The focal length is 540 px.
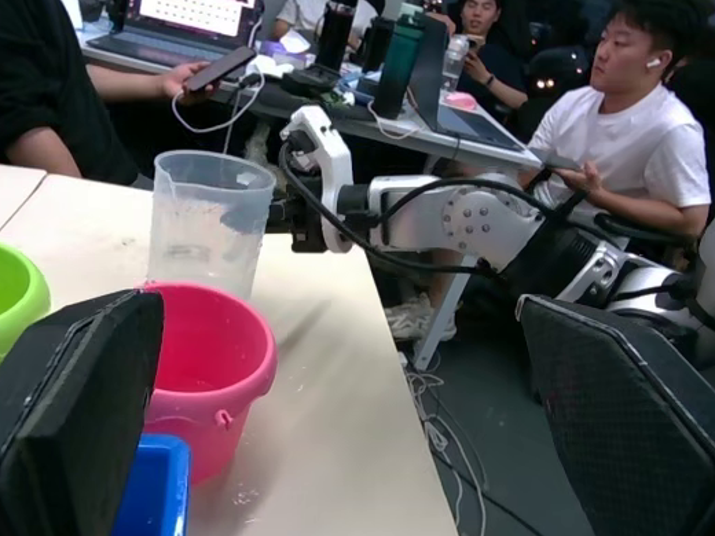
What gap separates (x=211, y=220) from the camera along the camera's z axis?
37.9cm

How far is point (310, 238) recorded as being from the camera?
442 mm

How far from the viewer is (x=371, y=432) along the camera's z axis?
0.41m

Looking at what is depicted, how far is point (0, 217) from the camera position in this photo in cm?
53.1

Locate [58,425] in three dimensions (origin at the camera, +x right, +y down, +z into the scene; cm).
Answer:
(-3.2, 1.7, 5.6)

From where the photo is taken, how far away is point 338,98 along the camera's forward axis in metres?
1.08

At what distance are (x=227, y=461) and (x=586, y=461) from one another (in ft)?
0.99

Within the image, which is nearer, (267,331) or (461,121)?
(267,331)

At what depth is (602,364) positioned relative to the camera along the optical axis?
2.96 inches

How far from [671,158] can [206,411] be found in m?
1.22

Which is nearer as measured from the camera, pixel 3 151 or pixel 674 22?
pixel 3 151

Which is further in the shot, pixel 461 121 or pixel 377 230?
pixel 461 121

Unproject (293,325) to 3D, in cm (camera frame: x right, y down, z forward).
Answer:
(-6.1, 5.5, 50.7)

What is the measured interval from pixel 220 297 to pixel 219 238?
0.05 meters

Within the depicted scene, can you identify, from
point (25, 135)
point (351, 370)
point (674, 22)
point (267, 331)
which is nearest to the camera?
point (267, 331)

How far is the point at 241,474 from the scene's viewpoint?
0.34 metres

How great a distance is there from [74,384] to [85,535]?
1.9 cm

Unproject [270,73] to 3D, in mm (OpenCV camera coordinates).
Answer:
(-181, -400, 1109)

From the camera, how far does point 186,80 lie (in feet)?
3.44

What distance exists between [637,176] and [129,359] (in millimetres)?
1374

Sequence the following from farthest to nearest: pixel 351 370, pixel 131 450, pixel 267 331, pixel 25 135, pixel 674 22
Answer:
pixel 674 22 → pixel 25 135 → pixel 351 370 → pixel 267 331 → pixel 131 450

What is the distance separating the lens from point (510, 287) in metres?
0.40

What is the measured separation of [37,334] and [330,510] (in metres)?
0.31
